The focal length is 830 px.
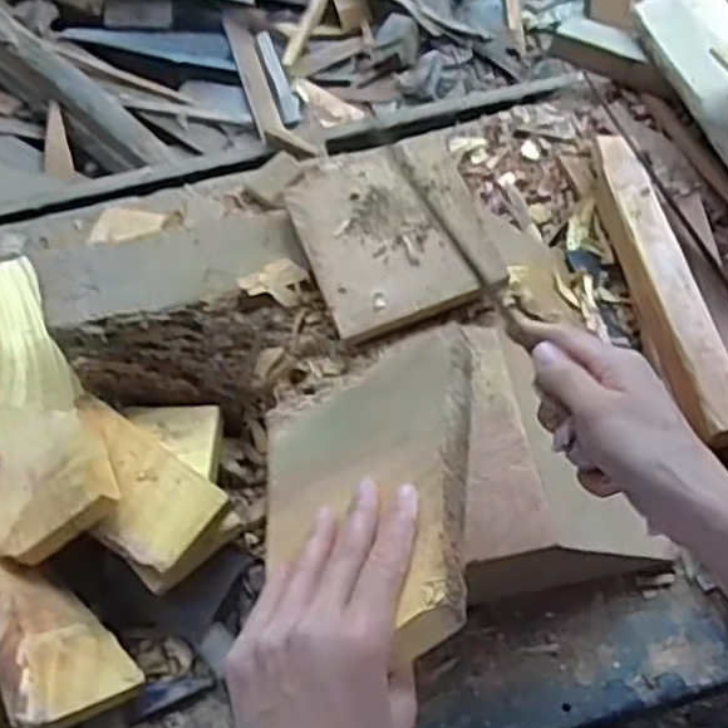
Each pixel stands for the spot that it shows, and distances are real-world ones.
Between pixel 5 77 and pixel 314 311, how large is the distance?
4.039 ft

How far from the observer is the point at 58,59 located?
4.952 feet

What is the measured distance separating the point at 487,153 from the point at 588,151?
0.109 metres

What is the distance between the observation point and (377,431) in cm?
47.0

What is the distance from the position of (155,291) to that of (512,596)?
0.392 meters

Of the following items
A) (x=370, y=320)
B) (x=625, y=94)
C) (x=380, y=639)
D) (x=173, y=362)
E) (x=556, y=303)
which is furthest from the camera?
(x=625, y=94)

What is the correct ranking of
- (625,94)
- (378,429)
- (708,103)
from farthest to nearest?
1. (625,94)
2. (708,103)
3. (378,429)

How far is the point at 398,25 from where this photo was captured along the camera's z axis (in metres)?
1.713

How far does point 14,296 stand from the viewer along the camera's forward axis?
2.600ft

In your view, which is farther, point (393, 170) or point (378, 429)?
point (393, 170)

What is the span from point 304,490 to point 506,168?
21.48 inches

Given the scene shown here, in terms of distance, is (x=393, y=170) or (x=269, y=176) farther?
(x=269, y=176)

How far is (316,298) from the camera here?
66.6cm

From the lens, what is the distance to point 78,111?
5.020ft

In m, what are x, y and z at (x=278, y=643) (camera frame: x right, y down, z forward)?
(-0.037, 0.121, 0.354)

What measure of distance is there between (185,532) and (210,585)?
8.4cm

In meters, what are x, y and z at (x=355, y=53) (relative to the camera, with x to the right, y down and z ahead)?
(-0.015, -0.641, 1.781)

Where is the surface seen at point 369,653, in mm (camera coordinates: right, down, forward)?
(2, 120, 338)

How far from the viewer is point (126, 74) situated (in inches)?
65.99

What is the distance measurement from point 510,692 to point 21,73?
4.583 feet

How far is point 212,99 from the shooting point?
5.511ft

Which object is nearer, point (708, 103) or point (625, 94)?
point (708, 103)

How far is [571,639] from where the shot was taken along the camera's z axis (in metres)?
0.683
